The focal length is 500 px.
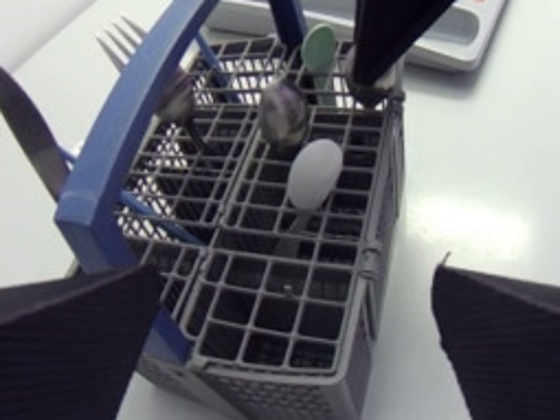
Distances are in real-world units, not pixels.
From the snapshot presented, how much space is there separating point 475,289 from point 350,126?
0.611 ft

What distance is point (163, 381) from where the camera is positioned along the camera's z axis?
0.293m

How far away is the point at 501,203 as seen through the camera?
1.153 feet

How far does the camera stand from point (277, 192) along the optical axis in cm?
25.0

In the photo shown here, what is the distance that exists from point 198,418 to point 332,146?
0.200 m

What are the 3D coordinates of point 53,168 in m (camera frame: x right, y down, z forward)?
(-0.097, -0.016, 0.198)

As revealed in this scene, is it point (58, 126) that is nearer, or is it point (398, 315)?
point (398, 315)

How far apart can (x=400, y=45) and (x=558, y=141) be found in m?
0.239

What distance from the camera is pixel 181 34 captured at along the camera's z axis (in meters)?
0.177

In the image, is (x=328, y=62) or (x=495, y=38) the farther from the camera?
(x=495, y=38)

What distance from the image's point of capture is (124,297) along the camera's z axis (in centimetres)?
9.5

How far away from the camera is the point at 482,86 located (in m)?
0.430

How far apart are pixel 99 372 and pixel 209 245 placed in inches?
6.20

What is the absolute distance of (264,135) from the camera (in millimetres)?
257

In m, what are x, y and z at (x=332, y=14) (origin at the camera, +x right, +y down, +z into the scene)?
(0.061, -0.227, 0.545)

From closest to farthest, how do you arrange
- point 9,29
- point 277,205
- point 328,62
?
point 277,205, point 328,62, point 9,29

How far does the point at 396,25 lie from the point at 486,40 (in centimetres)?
26.9

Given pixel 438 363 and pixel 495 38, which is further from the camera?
pixel 495 38

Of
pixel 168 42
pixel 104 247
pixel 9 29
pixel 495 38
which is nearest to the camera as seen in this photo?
pixel 104 247

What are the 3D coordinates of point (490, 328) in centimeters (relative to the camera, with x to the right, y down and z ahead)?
(3.7, 2.2, 8.1)

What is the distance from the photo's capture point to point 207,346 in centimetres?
21.0

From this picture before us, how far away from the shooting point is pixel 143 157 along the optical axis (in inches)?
11.34

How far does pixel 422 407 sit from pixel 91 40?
62.4 centimetres
